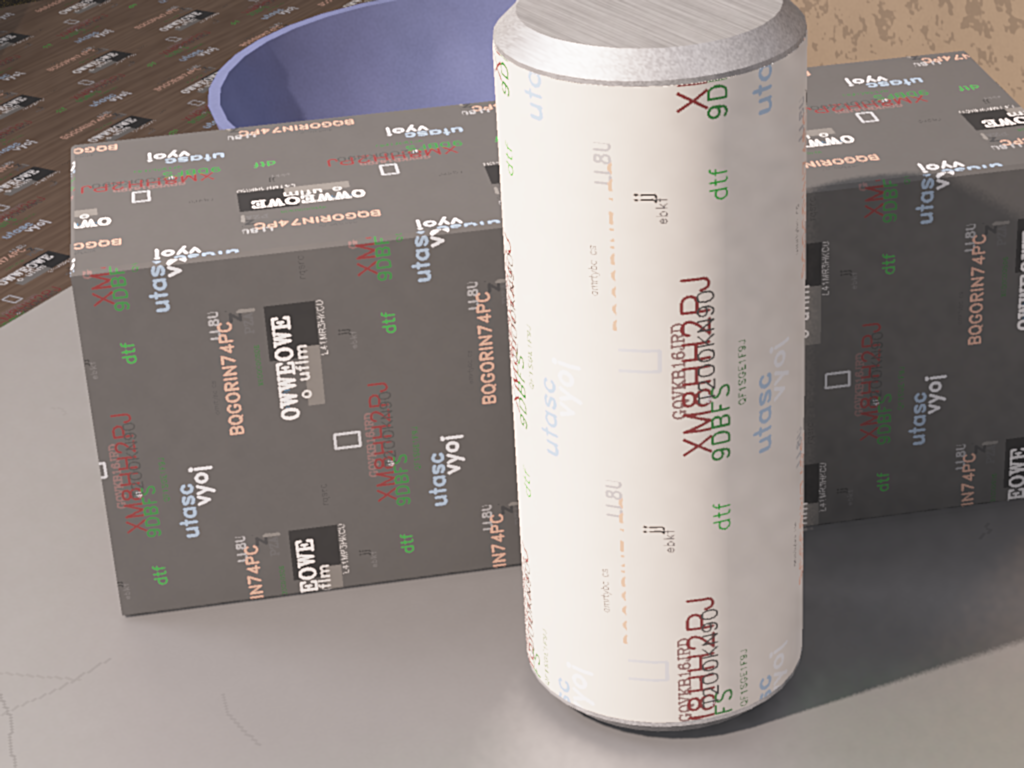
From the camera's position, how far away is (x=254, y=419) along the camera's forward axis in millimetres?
466

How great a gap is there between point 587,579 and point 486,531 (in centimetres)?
6.7

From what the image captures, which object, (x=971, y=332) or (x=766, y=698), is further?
(x=971, y=332)

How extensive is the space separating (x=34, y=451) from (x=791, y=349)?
0.211 m

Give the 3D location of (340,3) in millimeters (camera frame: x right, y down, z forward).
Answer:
(-210, -465, 2871)

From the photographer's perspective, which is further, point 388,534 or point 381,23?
point 381,23

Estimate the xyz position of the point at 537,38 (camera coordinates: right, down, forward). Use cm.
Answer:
(0.4, -5.7, 38.5)

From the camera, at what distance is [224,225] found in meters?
0.461

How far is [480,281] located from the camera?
46.0 centimetres

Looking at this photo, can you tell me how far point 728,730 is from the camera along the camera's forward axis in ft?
1.434

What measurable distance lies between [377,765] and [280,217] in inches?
4.32

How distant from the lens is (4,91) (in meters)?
2.653

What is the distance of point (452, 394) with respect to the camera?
0.470 metres

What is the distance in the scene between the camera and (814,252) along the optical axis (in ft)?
1.540

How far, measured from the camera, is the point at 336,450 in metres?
0.472

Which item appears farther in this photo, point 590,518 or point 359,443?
point 359,443

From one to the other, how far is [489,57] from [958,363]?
9.26 inches
